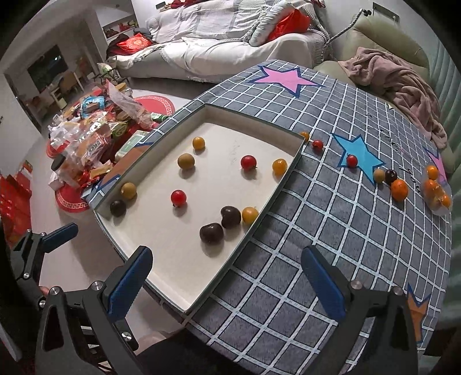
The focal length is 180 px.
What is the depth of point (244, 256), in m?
0.207
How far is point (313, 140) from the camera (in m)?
0.288
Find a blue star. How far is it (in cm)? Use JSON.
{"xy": [368, 161], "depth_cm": 25.3}
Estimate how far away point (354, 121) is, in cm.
31.1
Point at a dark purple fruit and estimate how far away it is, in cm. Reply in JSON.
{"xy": [231, 215], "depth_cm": 21.1}
